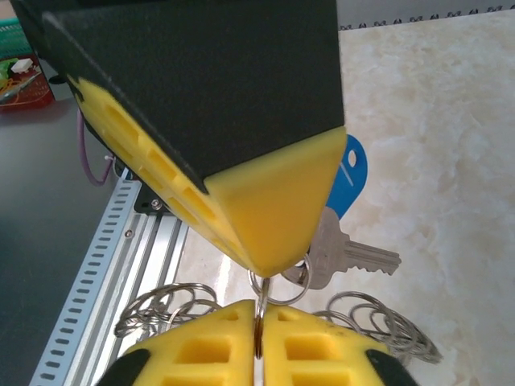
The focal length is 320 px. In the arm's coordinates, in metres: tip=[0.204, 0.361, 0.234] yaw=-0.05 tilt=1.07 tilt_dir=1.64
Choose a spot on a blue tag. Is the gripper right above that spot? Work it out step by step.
Blue tag: pixel (351, 177)
Spot straight below the gripper: (312, 380)
Gap right in the image ≈ 0.033 m
Gap up in the image ≈ 0.041 m
Image right, in the arm's axes = (cos(yaw), sin(yaw)) = (cos(-0.05), sin(-0.05)) = (0.999, -0.050)
Image up, in the arm's axes = (-sin(yaw), cos(yaw)) = (0.050, 0.999)
Move = gap right × image right + gap up × image up = 0.033 × (0.999, -0.050) + 0.041 × (0.050, 0.999) = (0.035, 0.039) m
Goal = tip + move = (0.204, 0.361) + (0.035, 0.039) = (0.239, 0.400) m
Distance to move = √(0.035² + 0.039²) = 0.052 m
Lined up (within 0.02 m)? 0.052 ≥ 0.02, so no
